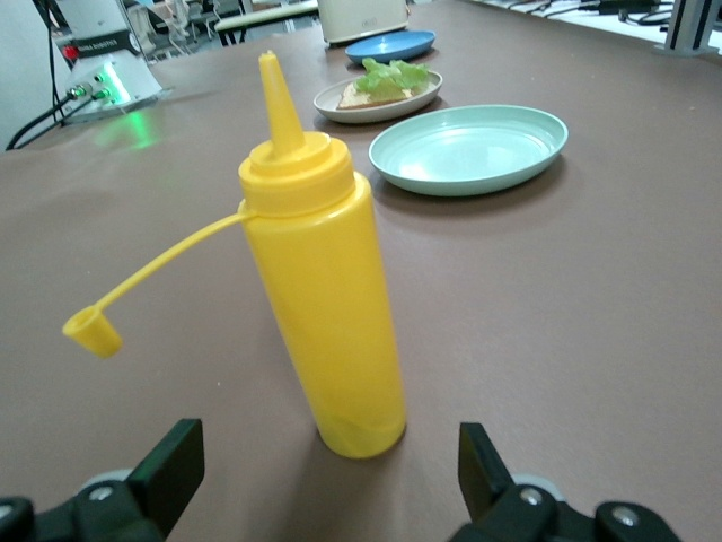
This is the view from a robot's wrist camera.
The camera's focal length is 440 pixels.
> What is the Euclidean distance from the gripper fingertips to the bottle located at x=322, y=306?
Close to 4.9cm.
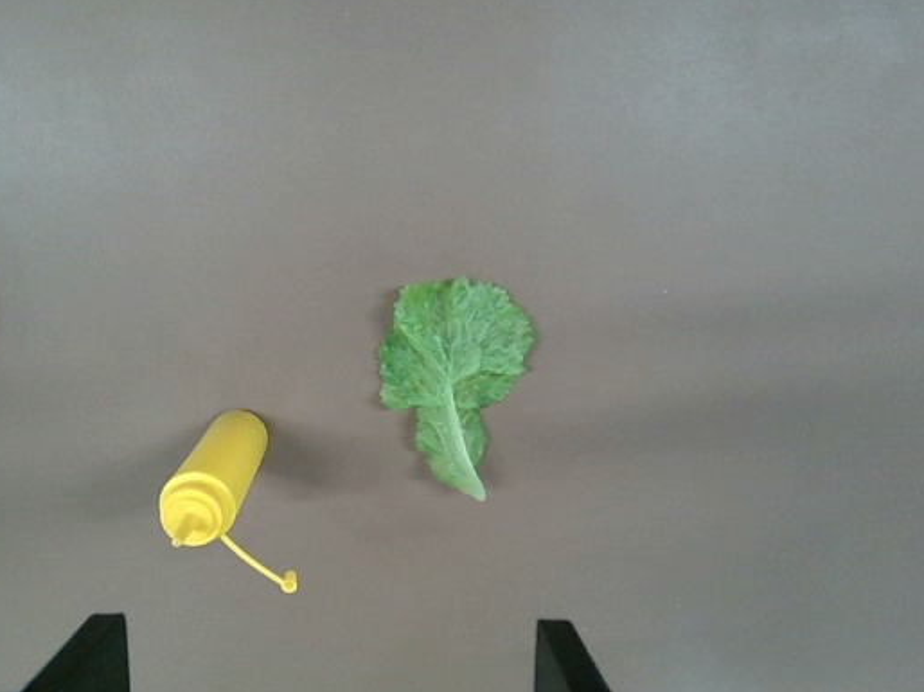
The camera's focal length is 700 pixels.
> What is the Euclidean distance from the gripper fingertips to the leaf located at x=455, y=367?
Close to 37.5cm.
